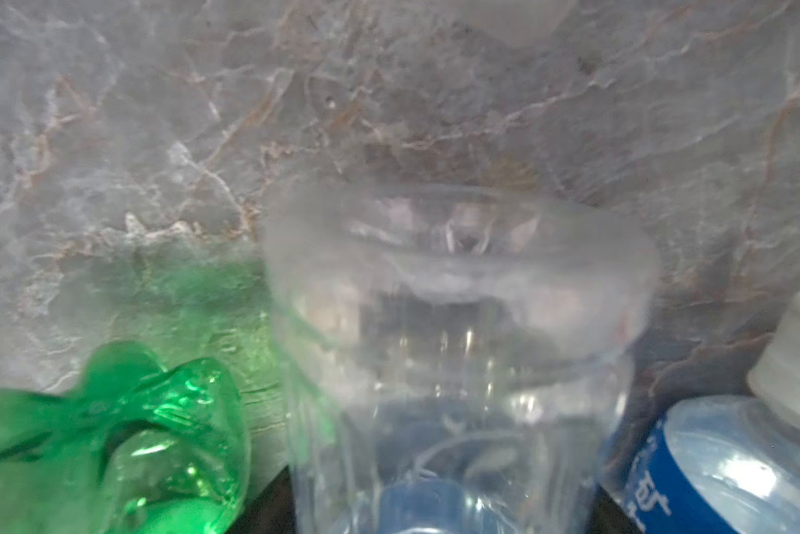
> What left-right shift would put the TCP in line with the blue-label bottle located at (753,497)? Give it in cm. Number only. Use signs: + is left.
-6.8
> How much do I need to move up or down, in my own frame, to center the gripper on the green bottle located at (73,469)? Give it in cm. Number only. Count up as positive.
1.9
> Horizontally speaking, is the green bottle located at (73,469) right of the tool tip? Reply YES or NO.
NO
